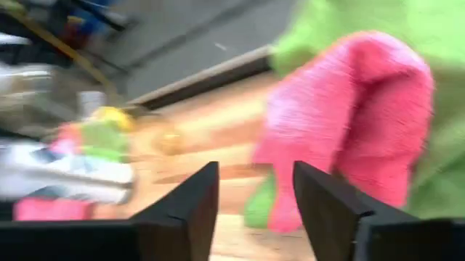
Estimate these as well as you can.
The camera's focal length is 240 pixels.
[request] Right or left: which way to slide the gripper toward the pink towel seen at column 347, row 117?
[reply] Right!
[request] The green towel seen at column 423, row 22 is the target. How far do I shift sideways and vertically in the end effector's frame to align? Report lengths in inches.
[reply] You'd move 5.5 in right and 2.8 in up.
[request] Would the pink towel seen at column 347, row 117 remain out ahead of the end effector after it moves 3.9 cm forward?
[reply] yes
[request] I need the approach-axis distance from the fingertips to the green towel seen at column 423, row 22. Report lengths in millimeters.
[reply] 112 mm ahead.
